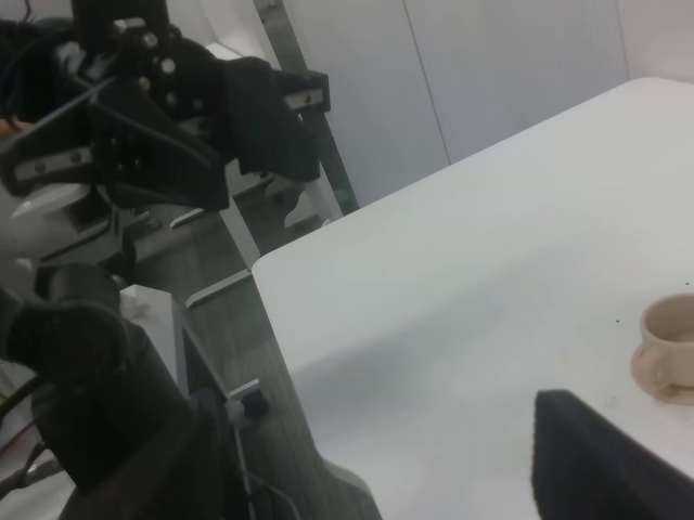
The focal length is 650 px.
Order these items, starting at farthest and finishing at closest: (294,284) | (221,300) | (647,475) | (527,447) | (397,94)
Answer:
(221,300)
(397,94)
(294,284)
(527,447)
(647,475)

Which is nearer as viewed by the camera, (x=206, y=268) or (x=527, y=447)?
(x=527, y=447)

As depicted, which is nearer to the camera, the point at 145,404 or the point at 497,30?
the point at 145,404

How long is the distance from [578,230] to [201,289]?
2424mm

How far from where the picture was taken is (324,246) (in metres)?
0.828

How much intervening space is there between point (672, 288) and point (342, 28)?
1410 millimetres

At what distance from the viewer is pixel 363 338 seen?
612 mm

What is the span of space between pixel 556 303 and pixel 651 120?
385 mm

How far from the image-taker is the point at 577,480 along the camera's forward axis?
97mm

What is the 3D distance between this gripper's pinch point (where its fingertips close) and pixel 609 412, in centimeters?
35.8

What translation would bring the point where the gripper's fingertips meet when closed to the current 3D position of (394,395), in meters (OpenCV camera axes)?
(0.034, 0.075, 0.404)

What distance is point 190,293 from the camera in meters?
2.922

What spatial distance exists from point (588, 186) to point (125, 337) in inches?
19.93

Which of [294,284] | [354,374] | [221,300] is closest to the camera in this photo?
[354,374]

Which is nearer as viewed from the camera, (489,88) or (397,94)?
(489,88)

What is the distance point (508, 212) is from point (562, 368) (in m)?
0.282

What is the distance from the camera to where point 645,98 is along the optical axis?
0.882m

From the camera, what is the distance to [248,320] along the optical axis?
253.6 centimetres

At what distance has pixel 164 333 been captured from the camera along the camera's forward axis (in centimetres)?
150.7

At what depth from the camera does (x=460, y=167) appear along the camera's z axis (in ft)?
2.937

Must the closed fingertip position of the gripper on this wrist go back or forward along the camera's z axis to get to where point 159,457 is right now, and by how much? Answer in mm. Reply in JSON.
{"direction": "back", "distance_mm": 23}

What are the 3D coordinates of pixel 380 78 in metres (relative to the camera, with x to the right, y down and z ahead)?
(0.089, -0.478, 1.691)

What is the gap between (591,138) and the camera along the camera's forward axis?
82.9 cm

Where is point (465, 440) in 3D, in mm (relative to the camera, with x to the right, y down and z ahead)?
(83, 123, 456)

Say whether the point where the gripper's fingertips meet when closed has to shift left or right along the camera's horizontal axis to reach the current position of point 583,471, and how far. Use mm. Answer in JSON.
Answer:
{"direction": "right", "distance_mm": 29}

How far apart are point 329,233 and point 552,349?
1.345 ft

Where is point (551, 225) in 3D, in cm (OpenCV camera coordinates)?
(21.0, -3.9, 67.1)
